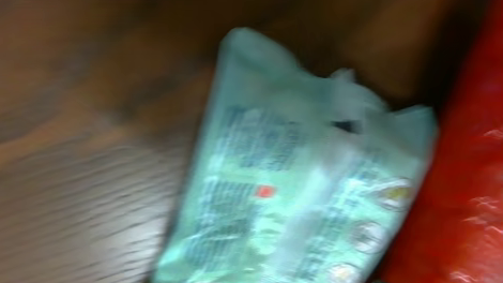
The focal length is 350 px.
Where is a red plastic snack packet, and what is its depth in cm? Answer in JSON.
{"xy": [477, 262], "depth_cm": 12.6}
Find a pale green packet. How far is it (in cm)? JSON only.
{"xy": [310, 161], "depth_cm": 11.9}
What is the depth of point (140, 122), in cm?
13.4
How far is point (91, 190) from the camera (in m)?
0.14
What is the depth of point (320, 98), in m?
0.12
